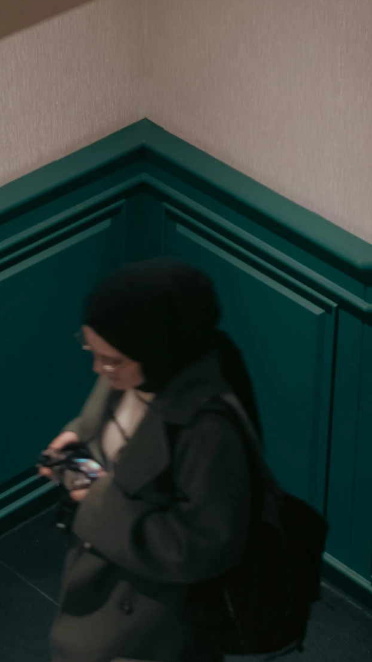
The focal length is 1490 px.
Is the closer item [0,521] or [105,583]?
[105,583]

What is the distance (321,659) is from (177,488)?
65.8 inches

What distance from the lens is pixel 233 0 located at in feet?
16.1

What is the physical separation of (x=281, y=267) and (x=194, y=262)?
1.51ft

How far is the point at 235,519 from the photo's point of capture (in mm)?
3625

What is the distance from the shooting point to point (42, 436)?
5.46 m

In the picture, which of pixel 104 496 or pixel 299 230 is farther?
pixel 299 230

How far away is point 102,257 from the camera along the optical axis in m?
5.41

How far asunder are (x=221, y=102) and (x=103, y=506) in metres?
1.87

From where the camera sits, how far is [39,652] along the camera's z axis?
16.5 feet

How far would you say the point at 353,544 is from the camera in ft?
16.9

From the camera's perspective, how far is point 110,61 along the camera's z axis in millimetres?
5189

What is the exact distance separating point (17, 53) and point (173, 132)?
2.21ft

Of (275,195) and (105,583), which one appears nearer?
(105,583)

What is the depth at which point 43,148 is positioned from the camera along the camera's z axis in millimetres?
5118

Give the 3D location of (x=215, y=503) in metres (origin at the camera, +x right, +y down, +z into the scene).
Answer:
(0.07, 0.42, 3.60)

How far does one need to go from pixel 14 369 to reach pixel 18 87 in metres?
1.00

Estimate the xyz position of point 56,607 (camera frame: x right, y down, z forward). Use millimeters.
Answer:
(-457, 974, 5232)

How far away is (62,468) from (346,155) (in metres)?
1.56

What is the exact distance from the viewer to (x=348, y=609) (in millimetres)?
5298

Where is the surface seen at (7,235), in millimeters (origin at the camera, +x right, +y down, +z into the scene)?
(-609, -327, 5056)
